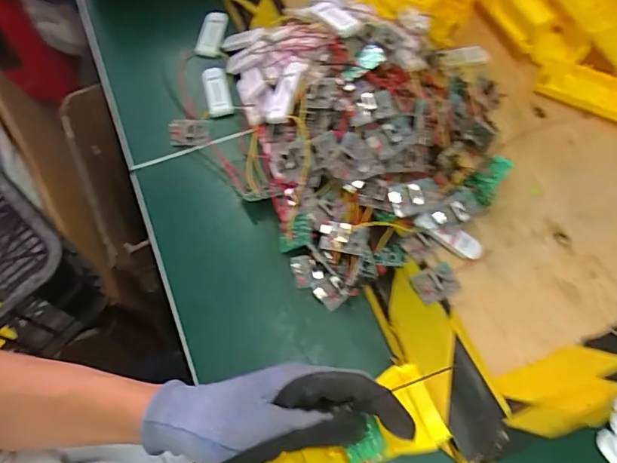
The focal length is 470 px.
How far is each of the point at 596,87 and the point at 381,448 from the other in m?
0.381

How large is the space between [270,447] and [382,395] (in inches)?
2.89

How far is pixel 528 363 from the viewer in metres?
0.359

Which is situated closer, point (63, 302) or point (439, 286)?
point (439, 286)

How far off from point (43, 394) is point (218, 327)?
132mm

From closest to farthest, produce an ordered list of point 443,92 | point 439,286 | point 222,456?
point 222,456, point 439,286, point 443,92

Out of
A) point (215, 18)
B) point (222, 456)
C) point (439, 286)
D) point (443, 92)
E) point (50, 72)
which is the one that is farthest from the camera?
point (50, 72)

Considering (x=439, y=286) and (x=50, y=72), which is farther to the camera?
(x=50, y=72)

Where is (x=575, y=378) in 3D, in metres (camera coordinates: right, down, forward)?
(0.198, 0.109, 0.352)

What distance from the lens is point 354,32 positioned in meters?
0.406

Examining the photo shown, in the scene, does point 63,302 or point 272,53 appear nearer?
point 272,53

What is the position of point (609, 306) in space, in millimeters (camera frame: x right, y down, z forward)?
(238, 59, 376)

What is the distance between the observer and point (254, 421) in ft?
0.926

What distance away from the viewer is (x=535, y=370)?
1.165 ft

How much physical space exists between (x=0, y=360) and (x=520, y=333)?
1.319ft

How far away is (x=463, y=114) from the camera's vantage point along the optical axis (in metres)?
0.416

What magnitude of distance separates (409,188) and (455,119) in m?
0.080

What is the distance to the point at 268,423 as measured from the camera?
0.282m

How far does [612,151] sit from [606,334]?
17.7cm

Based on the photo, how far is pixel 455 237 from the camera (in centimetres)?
39.0

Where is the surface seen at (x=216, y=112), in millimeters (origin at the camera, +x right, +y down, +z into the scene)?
(-91, -118, 470)

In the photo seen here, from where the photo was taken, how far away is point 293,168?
0.395 metres

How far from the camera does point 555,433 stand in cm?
33.9
